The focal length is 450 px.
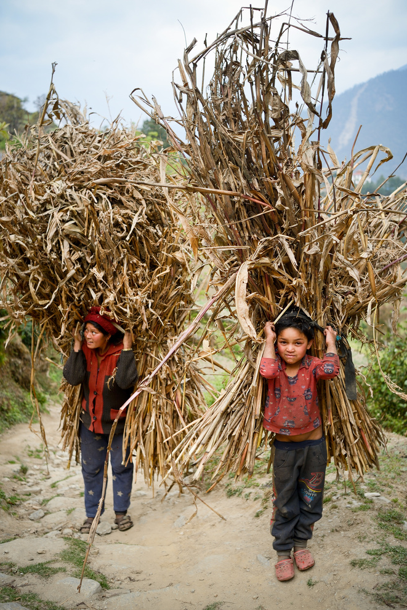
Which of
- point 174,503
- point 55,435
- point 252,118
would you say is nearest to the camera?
point 252,118

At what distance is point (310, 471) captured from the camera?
2.11 metres

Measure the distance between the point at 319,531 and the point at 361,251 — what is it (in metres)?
1.53

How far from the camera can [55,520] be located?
3101 mm

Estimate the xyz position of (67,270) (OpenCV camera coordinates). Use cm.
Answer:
(-80, -20, 264)

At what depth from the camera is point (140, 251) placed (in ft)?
9.17

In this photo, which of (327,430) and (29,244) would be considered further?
(29,244)

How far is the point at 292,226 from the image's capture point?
1.91 metres

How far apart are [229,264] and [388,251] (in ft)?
2.46

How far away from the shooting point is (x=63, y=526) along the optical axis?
300cm

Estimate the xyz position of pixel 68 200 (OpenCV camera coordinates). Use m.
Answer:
(-0.80, -0.62, 2.68)

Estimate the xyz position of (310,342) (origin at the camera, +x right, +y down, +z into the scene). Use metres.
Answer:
(0.48, 0.17, 2.04)

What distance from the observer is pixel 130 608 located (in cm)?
200

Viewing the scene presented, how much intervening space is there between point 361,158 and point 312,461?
148 cm

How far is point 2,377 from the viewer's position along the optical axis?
15.8ft

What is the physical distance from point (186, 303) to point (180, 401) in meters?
0.63

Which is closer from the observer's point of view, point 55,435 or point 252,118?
point 252,118

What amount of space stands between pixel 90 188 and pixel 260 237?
1.23 metres

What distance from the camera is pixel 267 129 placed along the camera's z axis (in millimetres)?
1796

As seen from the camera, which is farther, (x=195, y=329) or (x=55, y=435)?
(x=55, y=435)

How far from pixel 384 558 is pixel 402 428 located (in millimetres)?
1839

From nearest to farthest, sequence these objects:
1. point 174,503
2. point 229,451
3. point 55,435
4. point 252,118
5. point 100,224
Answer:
point 252,118 < point 229,451 < point 100,224 < point 174,503 < point 55,435

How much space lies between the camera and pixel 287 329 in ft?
6.48
